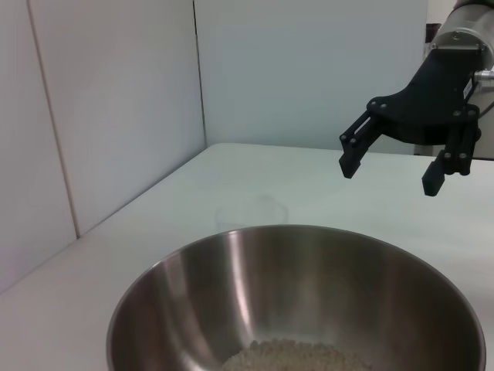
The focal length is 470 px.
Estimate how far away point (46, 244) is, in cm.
54.0
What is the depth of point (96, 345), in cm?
40.8
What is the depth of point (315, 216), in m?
0.613
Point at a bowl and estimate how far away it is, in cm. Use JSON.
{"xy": [231, 286], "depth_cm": 39.0}
